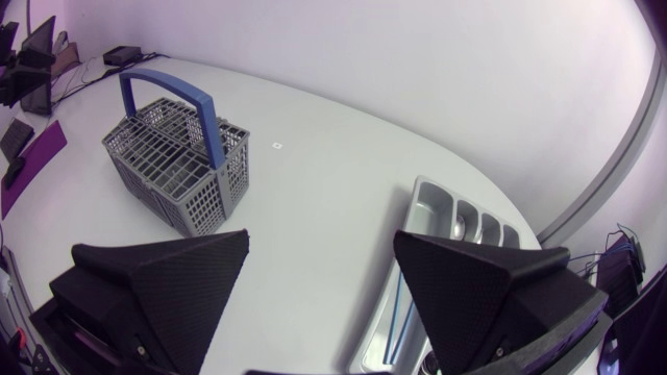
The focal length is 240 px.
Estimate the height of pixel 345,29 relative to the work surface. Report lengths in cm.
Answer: 21.0
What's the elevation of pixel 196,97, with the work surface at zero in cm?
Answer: 20.9
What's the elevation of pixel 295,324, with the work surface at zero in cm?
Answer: 0.0
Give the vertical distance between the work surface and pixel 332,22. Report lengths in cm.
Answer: 22.3
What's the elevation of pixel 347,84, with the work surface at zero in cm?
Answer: 5.7
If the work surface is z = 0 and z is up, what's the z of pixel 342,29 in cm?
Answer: 20.8
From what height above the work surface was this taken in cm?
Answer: 32.7
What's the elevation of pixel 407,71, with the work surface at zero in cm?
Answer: 15.6
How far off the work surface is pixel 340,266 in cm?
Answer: 0.0
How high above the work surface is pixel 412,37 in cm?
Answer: 24.9
